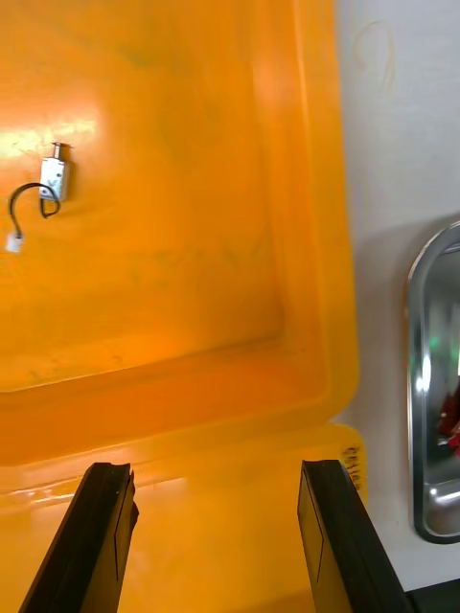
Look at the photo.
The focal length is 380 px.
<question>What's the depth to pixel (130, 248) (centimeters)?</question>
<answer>It's about 21.7 centimeters away.</answer>
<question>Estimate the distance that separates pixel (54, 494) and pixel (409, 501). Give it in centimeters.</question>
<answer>About 24.5 centimeters, straight-line.</answer>
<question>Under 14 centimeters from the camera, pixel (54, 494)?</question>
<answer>No.</answer>
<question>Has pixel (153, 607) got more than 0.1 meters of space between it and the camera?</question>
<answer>Yes.</answer>
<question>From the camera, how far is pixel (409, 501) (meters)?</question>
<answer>Pixel (409, 501) sits about 0.275 meters away.</answer>
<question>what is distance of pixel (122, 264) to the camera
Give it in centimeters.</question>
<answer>Roughly 21.9 centimeters.</answer>
